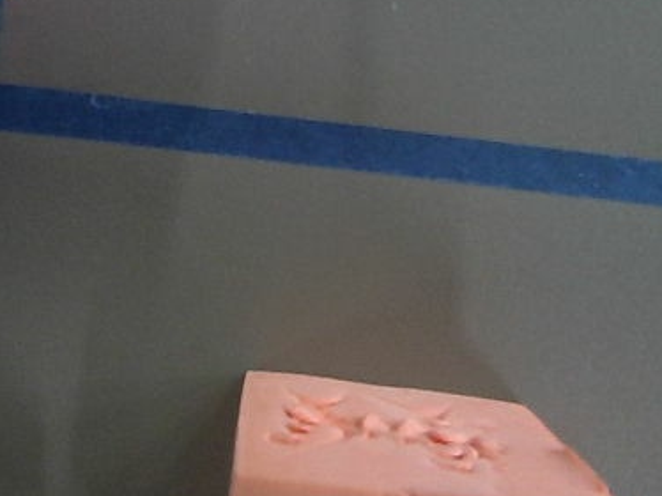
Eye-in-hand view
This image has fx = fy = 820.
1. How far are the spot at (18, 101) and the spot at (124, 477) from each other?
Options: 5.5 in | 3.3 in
3.3 in
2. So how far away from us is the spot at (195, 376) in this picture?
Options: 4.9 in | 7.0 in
7.0 in
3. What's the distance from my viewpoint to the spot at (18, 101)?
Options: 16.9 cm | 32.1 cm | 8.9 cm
16.9 cm
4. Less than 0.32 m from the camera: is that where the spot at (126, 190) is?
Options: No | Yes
Yes
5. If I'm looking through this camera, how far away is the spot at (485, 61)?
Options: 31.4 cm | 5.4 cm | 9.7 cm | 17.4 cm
17.4 cm
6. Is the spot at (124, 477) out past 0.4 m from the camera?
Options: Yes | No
No
